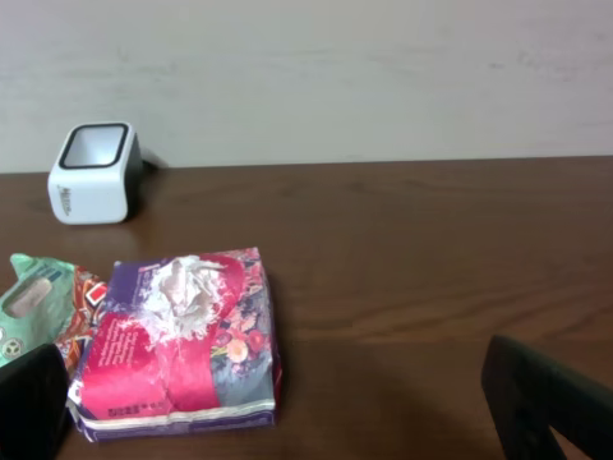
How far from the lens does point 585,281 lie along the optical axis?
1.277 feet

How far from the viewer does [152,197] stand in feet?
1.708

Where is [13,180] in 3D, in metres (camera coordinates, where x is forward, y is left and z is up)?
(0.566, 0.430, 0.072)

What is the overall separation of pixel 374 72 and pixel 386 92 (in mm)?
32

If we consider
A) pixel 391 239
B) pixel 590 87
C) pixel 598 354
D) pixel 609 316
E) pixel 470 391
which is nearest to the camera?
pixel 470 391

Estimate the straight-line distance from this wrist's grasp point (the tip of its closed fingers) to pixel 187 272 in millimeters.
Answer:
209

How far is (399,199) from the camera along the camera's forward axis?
1.703 feet

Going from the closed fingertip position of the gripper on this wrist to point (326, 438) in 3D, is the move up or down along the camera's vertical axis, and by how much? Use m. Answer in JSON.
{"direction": "down", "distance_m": 0.093}

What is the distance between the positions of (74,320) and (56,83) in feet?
1.232

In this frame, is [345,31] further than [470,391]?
Yes

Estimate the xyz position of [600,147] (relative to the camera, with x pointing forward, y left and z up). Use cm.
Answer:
(63.1, -41.9, 11.8)

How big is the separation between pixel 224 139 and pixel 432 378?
419 mm

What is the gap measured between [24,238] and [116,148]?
145 millimetres

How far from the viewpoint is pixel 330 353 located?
0.312 metres

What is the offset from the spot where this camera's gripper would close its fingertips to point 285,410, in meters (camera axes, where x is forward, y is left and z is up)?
(0.176, 0.005, -0.084)

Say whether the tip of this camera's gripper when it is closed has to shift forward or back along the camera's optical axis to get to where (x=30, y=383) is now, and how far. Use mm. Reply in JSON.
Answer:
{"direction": "back", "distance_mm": 18}

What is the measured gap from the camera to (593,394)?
0.235 feet

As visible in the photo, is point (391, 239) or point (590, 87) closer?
point (391, 239)

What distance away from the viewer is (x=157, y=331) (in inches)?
9.64

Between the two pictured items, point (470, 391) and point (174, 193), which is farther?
point (174, 193)

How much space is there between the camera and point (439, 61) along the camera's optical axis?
54.7cm

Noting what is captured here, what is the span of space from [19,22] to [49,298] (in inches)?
15.32

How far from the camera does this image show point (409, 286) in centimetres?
37.9

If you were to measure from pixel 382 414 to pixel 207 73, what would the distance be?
450 millimetres

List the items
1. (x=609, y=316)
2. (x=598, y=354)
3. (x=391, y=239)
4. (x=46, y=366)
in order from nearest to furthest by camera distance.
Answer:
(x=46, y=366) → (x=598, y=354) → (x=609, y=316) → (x=391, y=239)

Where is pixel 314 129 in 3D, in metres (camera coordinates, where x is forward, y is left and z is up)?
(0.582, -0.010, 0.140)

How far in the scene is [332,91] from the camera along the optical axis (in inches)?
21.86
